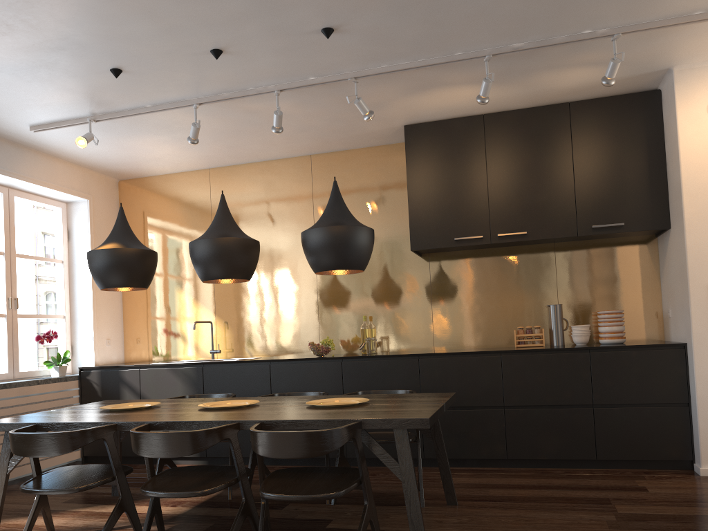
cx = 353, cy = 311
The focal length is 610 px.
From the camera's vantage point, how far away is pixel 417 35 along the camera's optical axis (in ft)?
11.7

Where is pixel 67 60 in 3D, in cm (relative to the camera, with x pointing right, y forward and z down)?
(-172, 367, -151)

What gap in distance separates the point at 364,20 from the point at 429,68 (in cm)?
80

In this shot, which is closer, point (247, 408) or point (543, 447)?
point (247, 408)

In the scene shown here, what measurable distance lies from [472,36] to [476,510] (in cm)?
279

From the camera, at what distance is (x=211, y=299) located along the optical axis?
606 cm

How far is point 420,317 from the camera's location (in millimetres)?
5495

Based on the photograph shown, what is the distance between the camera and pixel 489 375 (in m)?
4.63

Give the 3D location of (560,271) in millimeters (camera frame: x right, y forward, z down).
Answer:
(1749, 5182, -340)

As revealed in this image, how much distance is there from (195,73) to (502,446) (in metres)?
3.39

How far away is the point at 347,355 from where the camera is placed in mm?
5119

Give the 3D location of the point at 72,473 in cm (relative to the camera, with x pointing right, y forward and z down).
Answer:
(-148, 322, 86)

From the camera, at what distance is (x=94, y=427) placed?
3.00m

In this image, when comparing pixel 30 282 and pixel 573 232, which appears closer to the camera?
pixel 573 232

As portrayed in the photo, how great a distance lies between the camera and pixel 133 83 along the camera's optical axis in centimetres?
403

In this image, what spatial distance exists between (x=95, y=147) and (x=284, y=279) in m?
2.01

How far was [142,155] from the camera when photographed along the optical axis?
18.3ft

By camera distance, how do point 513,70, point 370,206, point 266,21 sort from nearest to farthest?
point 266,21, point 513,70, point 370,206

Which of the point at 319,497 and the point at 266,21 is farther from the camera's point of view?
the point at 266,21

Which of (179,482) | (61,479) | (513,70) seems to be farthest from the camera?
(513,70)

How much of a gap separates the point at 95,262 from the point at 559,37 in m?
3.08

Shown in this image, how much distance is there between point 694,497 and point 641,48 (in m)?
2.79

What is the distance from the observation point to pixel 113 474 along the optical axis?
3.15 m
